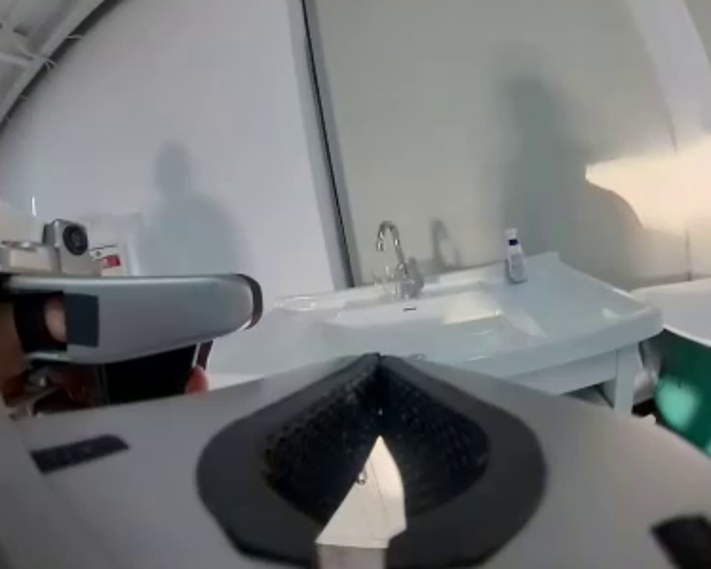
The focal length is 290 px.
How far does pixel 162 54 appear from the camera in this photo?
36.57 inches

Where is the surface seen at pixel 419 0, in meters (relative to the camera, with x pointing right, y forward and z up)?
(0.221, 0.770, 1.100)

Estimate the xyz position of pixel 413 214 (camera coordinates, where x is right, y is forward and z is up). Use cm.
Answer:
(20.8, 100.2, 25.1)

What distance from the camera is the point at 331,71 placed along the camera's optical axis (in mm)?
928

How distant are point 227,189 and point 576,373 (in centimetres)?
116.4

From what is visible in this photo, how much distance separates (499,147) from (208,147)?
1101mm

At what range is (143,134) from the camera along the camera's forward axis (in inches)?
41.25

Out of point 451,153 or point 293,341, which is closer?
point 293,341

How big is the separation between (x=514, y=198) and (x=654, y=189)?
25.33 inches

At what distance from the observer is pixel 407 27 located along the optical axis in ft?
2.671

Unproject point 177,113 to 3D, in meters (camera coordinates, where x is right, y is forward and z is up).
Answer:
(-0.764, 0.977, 0.661)

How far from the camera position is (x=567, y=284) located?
63.0 cm

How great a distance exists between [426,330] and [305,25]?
1.256 m

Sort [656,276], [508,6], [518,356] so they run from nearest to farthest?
[518,356], [508,6], [656,276]

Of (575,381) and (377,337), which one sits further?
(377,337)

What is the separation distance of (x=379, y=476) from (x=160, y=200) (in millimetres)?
1257

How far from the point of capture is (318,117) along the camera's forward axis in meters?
0.978

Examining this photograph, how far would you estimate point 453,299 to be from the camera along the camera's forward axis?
802 mm

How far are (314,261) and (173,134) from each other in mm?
810

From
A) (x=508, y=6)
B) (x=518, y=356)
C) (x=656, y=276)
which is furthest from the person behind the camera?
(x=656, y=276)

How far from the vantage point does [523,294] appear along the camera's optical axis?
70.2 cm

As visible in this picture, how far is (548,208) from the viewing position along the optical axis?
882mm

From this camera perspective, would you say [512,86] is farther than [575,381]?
Yes
